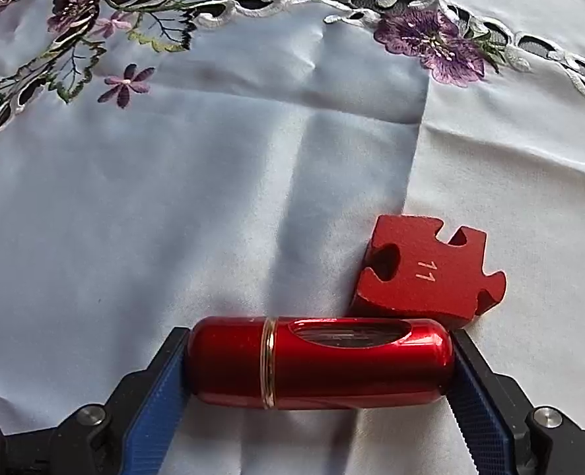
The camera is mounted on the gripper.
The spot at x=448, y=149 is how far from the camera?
The range from the camera to the spot at x=448, y=149 is 15.2 centimetres.
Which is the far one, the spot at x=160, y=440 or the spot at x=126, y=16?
Out of the spot at x=160, y=440 and the spot at x=126, y=16, the one further from the camera is the spot at x=126, y=16.
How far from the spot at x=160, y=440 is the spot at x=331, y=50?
The spot at x=160, y=440 lies at a distance from the spot at x=331, y=50 of about 17.3 centimetres.
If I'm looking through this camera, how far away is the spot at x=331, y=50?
Along the camera's viewing axis, the spot at x=331, y=50 is 17.7 centimetres out.
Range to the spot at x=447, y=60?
The spot at x=447, y=60 appears at a camera distance of 17.4 centimetres.
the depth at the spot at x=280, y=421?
In this image, the depth of the spot at x=280, y=421 is roughly 11.3 centimetres.
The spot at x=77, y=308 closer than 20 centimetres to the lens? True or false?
true
